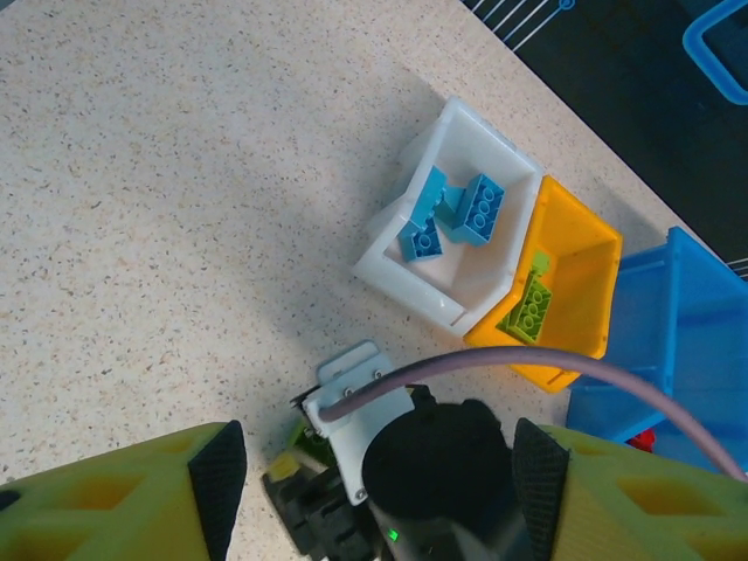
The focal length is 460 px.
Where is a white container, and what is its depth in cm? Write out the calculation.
Location: (471, 268)
Edges: (406, 307), (504, 136)
Size in the image = sqrt((504 - 406)^2 + (307 - 136)^2) = 197 px
Actual size ≈ 18.7 cm
Distance from the camera = focal length * actual size / size in the image = 460 * 18.7 / 197 = 43.7 cm
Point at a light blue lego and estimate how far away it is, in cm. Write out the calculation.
Location: (418, 244)
Edges: (401, 245), (437, 236)
Size in the image = sqrt((437 - 401)^2 + (245 - 236)^2) = 37 px
Actual size ≈ 3.6 cm
Distance from the camera = focal length * actual size / size in the image = 460 * 3.6 / 37 = 44.8 cm
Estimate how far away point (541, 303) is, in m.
0.488
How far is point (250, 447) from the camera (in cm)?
33.8
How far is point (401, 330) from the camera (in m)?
0.421
